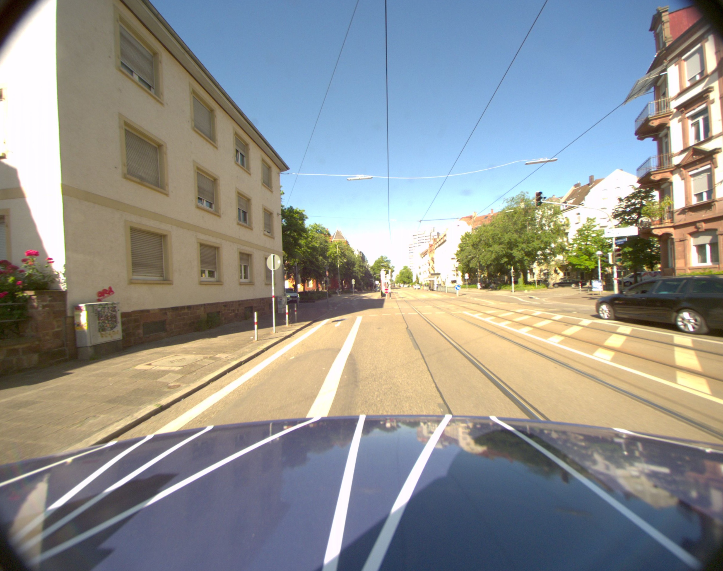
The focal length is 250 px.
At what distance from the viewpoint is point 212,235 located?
1078cm

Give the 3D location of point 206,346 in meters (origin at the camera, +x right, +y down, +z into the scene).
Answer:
(-4.86, 1.80, 7.91)

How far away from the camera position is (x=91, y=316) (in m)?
5.96

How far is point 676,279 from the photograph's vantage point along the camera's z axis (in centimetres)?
1653

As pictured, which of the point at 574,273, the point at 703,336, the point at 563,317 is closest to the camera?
the point at 703,336

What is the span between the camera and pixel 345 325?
11.8 meters

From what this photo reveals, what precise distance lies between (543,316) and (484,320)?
9.42 ft

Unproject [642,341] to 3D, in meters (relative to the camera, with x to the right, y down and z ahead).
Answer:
(7.37, 1.39, 6.69)

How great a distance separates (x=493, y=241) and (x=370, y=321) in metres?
27.7

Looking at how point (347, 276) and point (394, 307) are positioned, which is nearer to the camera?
point (394, 307)

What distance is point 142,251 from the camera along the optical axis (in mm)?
7789

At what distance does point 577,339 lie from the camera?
23.7 feet

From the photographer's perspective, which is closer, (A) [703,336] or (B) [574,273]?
(A) [703,336]

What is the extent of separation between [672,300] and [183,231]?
1577cm

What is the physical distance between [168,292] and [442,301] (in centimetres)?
2251

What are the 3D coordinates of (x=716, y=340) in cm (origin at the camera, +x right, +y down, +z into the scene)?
(801, 117, 576)

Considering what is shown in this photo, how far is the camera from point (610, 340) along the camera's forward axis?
7083 millimetres

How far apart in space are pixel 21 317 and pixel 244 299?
7.72 metres

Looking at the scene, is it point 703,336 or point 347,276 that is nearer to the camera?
point 703,336

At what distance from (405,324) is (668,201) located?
20655 mm

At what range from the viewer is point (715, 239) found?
14.5 meters

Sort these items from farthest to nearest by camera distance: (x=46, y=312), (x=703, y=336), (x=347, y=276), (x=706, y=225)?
1. (x=347, y=276)
2. (x=706, y=225)
3. (x=703, y=336)
4. (x=46, y=312)

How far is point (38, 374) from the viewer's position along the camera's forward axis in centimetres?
526
